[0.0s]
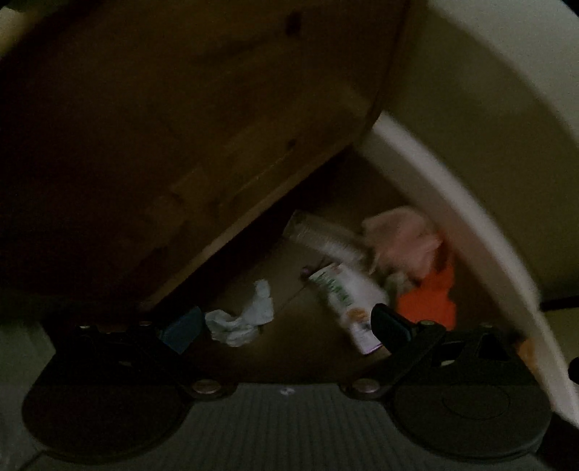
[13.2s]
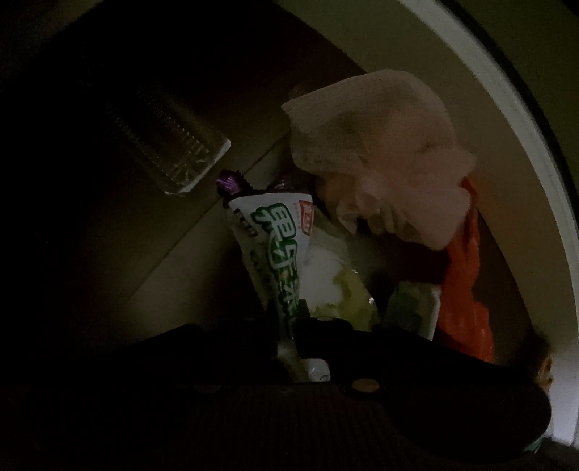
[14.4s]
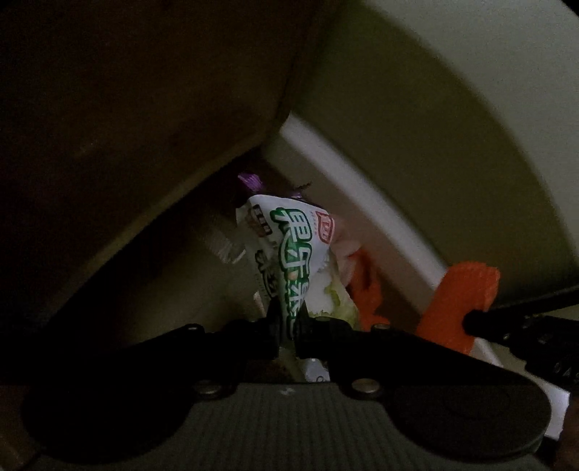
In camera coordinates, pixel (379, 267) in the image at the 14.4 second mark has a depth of 54.2 cm.
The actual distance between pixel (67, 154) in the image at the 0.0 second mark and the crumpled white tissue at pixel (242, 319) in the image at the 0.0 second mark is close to 36.6 cm.
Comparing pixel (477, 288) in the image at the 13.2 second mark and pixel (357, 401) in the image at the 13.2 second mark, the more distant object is pixel (477, 288) in the image at the 13.2 second mark.
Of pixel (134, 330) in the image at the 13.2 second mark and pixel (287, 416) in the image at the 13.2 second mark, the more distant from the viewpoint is pixel (134, 330) in the image at the 13.2 second mark.
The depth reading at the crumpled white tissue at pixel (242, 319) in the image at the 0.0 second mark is 42.2 cm.
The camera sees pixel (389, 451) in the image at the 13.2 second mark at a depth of 4.1 cm.
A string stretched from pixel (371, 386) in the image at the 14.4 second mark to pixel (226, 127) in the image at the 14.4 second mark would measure 33.4 cm.
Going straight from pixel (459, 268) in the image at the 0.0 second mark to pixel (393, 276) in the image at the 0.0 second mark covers 17.3 cm.
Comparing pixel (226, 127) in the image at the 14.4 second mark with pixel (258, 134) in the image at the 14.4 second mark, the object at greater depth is pixel (258, 134) in the image at the 14.4 second mark.
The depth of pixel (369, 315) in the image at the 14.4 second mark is 51.2 cm.
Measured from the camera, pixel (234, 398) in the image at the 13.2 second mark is 6.0 cm away.
